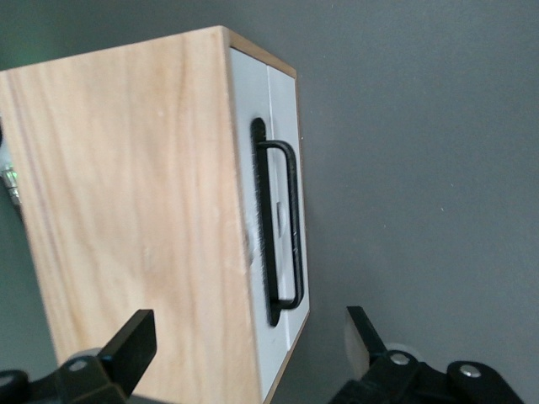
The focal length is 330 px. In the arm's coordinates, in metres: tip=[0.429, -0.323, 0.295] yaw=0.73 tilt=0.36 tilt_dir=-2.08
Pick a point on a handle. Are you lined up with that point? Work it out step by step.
Handle: pixel (278, 305)
Going straight down, the gripper lands at: (338, 207)
Offset right in the picture ≈ -0.036 m
Offset up in the picture ≈ -0.071 m
Picture right, in the arm's axes = (cos(yaw), sin(yaw)) = (cos(0.73), sin(0.73)) = (0.745, 0.667)
Picture up, in the arm's axes = (-sin(yaw), cos(yaw)) = (-0.667, 0.745)
Move = offset right × picture right + offset up × picture up = -0.036 × (0.745, 0.667) + (-0.071) × (-0.667, 0.745) = (0.021, -0.077) m
Goal = tip + move = (0.429, -0.323) + (0.021, -0.077) = (0.450, -0.400) m
Distance to move = √(0.021² + (-0.077)²) = 0.080 m
Lined up (within 0.02 m)? 0.080 ≥ 0.02, so no
